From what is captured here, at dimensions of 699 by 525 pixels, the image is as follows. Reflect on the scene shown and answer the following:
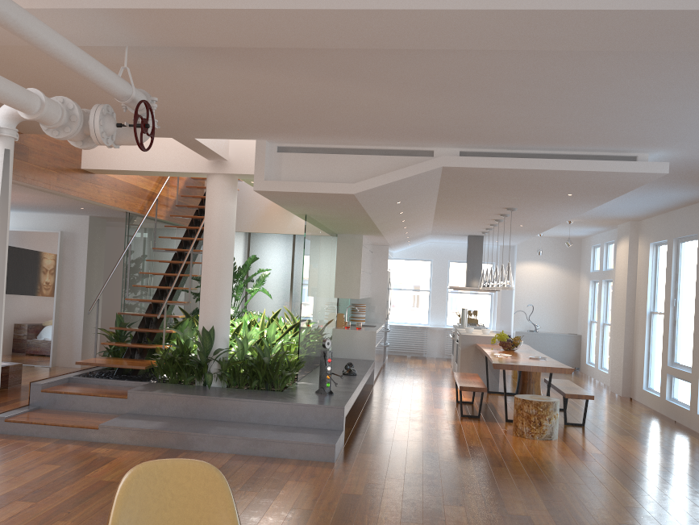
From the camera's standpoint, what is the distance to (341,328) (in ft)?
36.4

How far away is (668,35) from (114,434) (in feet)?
17.0

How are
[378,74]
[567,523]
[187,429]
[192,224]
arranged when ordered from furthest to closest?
[192,224] → [187,429] → [567,523] → [378,74]

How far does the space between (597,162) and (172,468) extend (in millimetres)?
4413

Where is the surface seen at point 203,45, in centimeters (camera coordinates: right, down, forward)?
(-72, -106, 351)

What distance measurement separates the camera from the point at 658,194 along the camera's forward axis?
828 centimetres

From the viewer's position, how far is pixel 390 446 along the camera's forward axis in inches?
263

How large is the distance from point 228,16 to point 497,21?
115cm

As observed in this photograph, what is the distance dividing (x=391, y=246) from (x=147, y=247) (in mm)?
5230

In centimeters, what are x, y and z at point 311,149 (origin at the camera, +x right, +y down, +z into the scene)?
(-34, -100, 634)

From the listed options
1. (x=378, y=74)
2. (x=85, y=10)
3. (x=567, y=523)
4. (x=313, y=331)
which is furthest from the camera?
(x=313, y=331)

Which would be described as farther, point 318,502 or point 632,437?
point 632,437

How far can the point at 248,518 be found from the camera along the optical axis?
443 cm

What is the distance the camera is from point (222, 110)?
5.20 metres

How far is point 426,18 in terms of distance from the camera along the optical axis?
3034 mm

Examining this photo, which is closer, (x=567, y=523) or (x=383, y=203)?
(x=567, y=523)

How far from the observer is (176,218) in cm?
1056

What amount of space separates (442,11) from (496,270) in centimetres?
748

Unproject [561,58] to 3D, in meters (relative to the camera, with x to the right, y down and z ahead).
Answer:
(1.08, -1.04, 3.72)

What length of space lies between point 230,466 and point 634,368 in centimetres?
750

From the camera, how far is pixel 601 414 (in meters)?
9.32

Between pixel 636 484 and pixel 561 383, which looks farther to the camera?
pixel 561 383

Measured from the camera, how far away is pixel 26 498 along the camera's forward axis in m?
4.53
